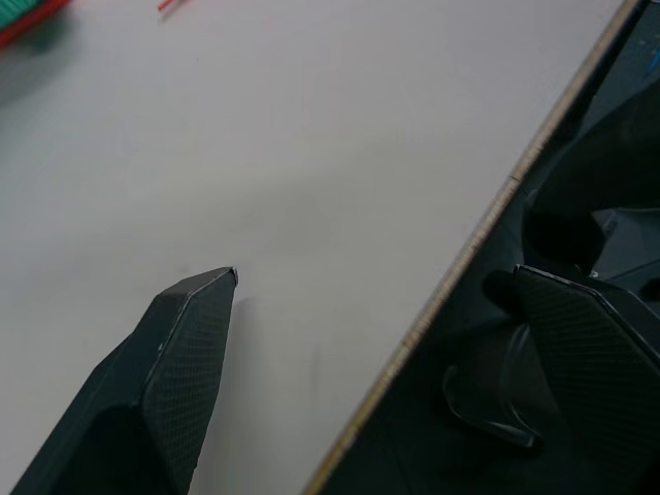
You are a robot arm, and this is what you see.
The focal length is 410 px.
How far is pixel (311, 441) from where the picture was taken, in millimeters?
Maybe 92 millimeters.
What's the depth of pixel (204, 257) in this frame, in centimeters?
Maybe 12.2 centimeters.
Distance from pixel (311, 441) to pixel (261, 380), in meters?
~0.020 meters
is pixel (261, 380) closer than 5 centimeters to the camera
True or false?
false
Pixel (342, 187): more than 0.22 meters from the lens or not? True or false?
false
